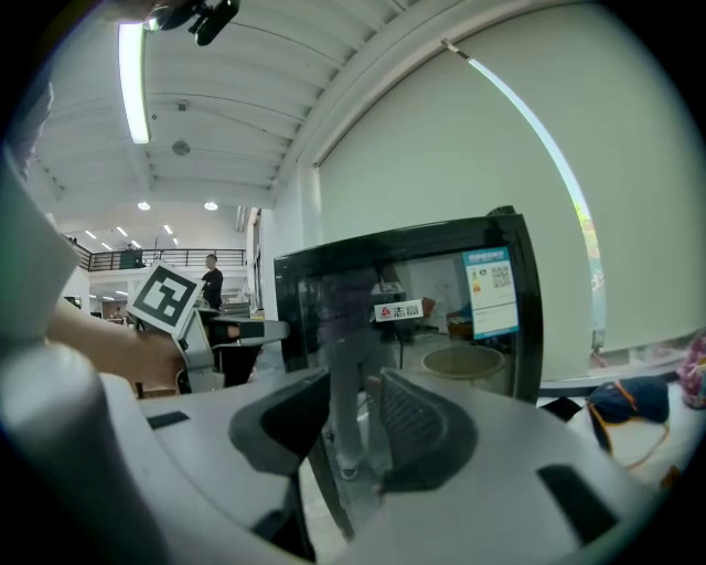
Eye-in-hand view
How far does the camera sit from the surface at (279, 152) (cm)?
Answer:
172.7 centimetres
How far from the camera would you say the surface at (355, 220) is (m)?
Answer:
1.257 metres
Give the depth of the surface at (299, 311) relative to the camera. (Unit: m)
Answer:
0.235 metres
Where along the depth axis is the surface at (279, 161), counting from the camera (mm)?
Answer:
1871 millimetres
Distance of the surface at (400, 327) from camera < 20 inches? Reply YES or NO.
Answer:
YES
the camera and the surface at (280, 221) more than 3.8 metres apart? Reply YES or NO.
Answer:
NO
